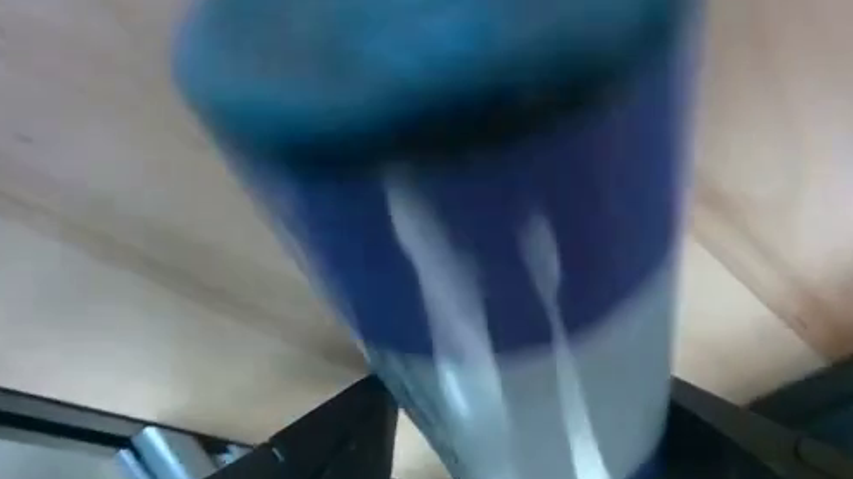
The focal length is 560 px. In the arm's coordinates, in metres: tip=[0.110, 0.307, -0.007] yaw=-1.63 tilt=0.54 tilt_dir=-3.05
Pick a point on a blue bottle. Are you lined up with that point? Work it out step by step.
Blue bottle: at (474, 254)
Where the gripper would land: (527, 398)
Error right in the image: about -0.011 m
Error up in the image: about 0.053 m
Image right, in the arm's axes = (cos(yaw), sin(yaw)) = (cos(-1.63), sin(-1.63)) = (-0.059, -0.998)
Image up, in the arm's axes = (-sin(yaw), cos(yaw)) = (0.998, -0.059)
Move = error right * image right + error up * image up = -0.011 * (-0.059, -0.998) + 0.053 * (0.998, -0.059) = (0.054, 0.008) m
Target = tip + move = (0.110, 0.307) + (0.054, 0.008) = (0.164, 0.315) m
Length of the move = sqrt(0.054^2 + 0.008^2) = 0.055 m
Lined up (within 0.02 m)? 0.055 >= 0.02, so no
